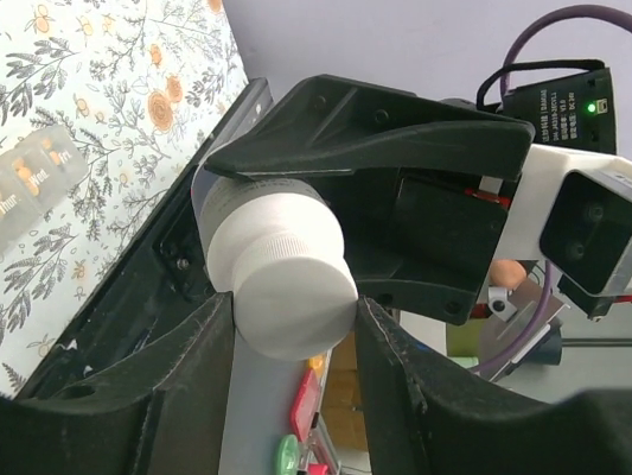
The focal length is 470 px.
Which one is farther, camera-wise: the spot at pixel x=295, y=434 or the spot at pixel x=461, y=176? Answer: the spot at pixel x=295, y=434
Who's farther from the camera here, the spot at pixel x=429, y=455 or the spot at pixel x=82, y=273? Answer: the spot at pixel x=82, y=273
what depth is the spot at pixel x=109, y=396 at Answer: 0.067 meters
